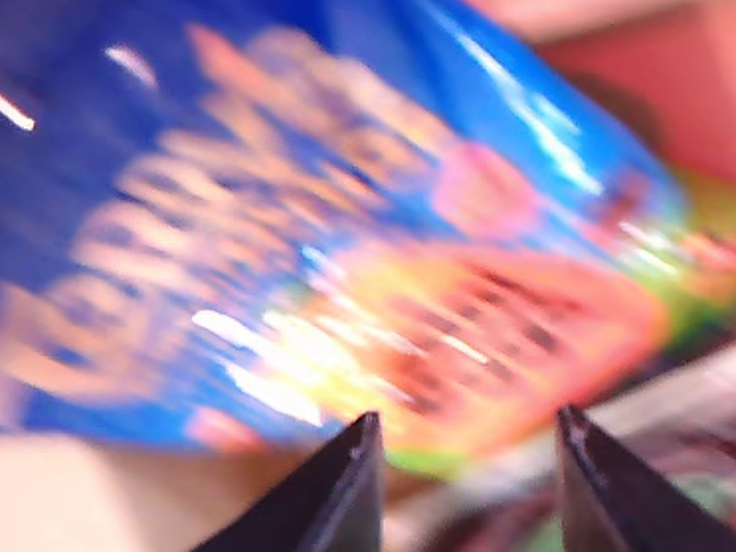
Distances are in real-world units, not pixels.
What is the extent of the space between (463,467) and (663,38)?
0.101m

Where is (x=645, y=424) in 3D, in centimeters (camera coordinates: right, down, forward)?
(6.0, 3.2, 19.1)

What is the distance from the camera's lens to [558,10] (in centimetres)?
17.7

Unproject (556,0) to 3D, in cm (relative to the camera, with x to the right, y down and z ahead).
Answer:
(3.8, -5.6, 17.7)

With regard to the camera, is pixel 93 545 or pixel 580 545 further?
pixel 93 545

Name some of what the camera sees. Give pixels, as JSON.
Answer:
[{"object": "dark blue bag", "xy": [248, 232]}]

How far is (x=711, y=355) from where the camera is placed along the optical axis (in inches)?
7.25

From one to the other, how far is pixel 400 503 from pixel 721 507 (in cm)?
7.8

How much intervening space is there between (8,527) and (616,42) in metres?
0.161

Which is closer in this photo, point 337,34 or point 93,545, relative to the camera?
point 337,34

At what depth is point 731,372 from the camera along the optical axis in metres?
0.186

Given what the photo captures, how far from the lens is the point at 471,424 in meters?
0.183

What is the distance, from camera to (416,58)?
11.2 cm

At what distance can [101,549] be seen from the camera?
19.0cm

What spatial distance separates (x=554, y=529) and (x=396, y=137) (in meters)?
0.110

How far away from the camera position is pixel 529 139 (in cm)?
12.4

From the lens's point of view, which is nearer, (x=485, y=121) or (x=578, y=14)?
(x=485, y=121)

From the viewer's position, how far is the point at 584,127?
12.6cm
